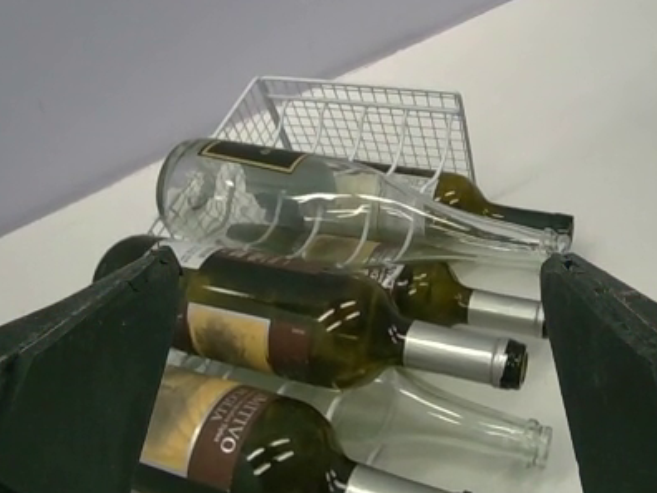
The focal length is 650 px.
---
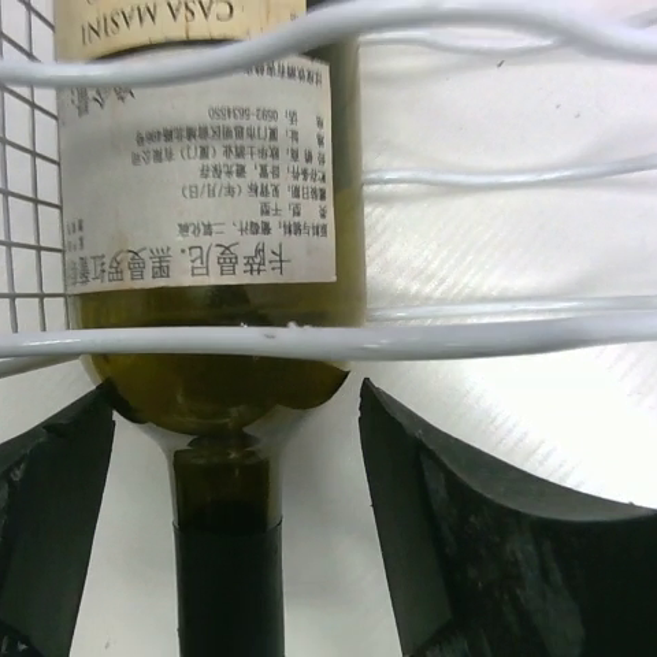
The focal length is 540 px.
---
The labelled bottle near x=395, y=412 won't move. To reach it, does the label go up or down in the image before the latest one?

down

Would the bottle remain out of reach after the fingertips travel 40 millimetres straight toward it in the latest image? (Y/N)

Y

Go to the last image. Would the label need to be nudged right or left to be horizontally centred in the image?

right

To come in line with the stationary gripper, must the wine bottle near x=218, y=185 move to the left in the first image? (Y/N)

N

